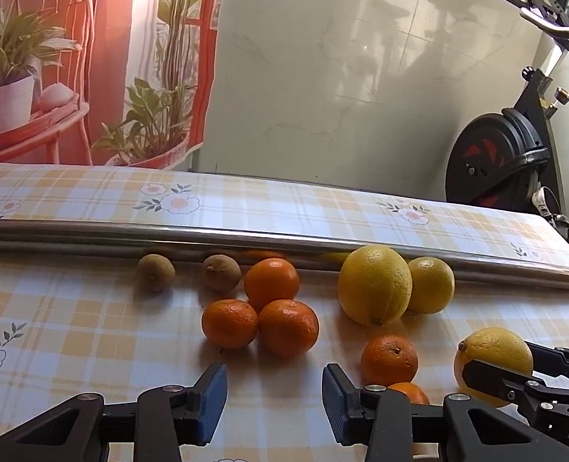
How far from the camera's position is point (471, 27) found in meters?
1.22

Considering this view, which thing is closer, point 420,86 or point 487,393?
point 487,393

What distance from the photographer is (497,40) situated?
124.8cm

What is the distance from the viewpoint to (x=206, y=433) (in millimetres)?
95

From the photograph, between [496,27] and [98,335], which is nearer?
[98,335]

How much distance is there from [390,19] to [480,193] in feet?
2.25

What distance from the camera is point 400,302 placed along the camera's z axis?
0.25 meters

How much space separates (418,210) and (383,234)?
0.10 m

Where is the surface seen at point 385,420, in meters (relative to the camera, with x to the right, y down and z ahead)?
(0.024, 0.044, 0.081)

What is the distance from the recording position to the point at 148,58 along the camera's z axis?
807 mm

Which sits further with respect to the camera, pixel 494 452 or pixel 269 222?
pixel 269 222

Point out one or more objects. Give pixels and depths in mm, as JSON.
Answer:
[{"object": "metal pole", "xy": [176, 236], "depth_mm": 282}]

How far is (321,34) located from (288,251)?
1.15 metres

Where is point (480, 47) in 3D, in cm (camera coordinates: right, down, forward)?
(77.1, -75.4, 126.9)

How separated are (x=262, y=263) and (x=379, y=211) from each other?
219mm

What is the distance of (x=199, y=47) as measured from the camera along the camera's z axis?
0.97 metres

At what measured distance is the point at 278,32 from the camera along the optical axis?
1178 millimetres

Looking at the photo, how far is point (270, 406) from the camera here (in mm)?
210
